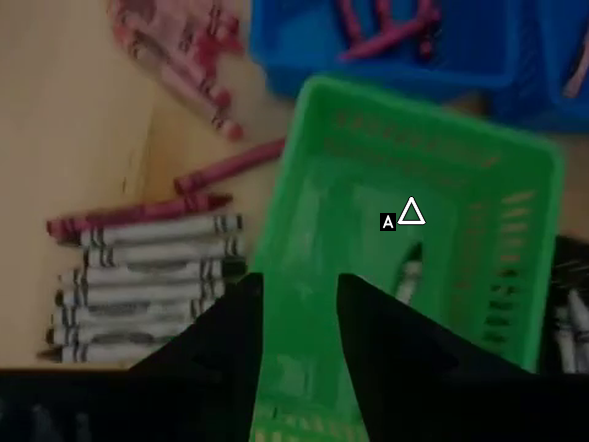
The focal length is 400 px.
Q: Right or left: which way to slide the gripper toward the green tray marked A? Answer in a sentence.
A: To center on the green tray marked A, the arm must translate right.
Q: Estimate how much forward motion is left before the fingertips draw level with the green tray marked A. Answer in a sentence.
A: The forward distance from the fingertips along the gripper's axis to the green tray marked A is 10.2 cm.
